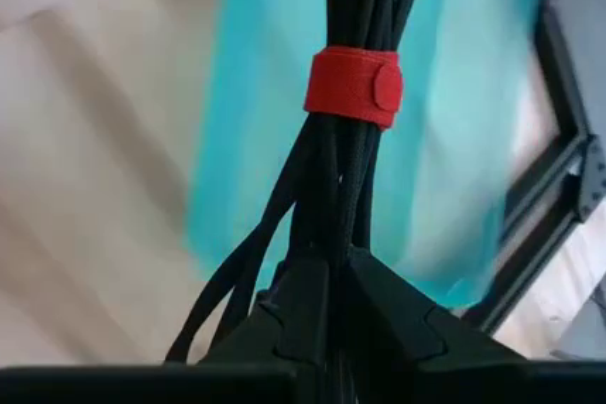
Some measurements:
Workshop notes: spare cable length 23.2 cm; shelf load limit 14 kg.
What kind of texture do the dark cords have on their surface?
A woven, fabric-like texture
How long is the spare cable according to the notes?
The spare cable is 23.2 cm long.
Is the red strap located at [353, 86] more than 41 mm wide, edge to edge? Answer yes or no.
No
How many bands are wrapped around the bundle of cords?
There is one band wrapped around the bundle.
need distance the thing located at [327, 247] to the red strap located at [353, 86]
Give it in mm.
35
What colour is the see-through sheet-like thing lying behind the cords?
It is a turquoise blue.
